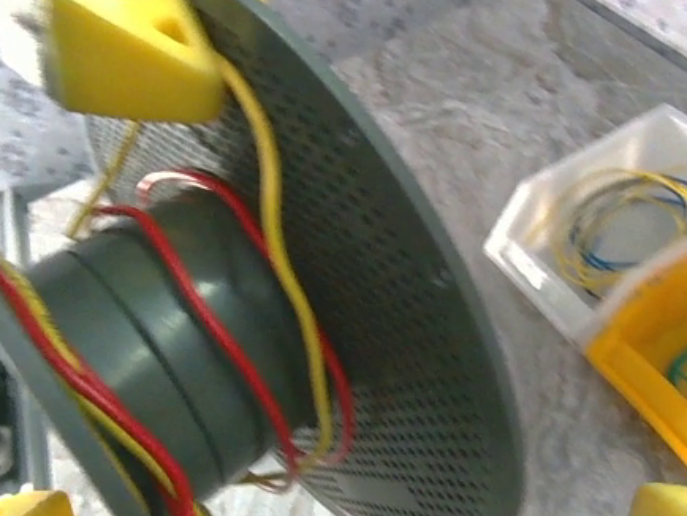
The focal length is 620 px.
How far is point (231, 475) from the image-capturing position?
0.16 meters

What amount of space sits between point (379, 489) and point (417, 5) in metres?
0.79

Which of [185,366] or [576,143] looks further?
[576,143]

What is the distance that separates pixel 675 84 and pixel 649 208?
19.8 centimetres

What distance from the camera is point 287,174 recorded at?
135mm

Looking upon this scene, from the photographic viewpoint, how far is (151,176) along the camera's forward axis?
0.19 m

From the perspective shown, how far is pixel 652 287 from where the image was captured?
15.68 inches

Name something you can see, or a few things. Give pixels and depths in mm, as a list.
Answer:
- yellow-and-blue coil (624, 181): 502 mm
- orange-yellow plastic bin (660, 409): 388 mm
- small white plastic bin (537, 276): 470 mm

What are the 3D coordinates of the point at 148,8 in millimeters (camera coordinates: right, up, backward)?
(-39, 49, -124)

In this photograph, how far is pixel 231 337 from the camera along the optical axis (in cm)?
15.0

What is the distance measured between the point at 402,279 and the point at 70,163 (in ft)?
2.58

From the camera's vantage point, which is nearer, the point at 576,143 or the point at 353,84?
the point at 576,143

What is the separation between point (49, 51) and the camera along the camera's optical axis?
0.13 metres

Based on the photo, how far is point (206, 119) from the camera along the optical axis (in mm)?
138

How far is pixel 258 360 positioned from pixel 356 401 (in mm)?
30

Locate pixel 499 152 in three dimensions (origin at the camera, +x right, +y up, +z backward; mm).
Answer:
(156, 105, -620)

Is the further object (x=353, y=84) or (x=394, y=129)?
(x=353, y=84)

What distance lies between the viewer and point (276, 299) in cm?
15.7
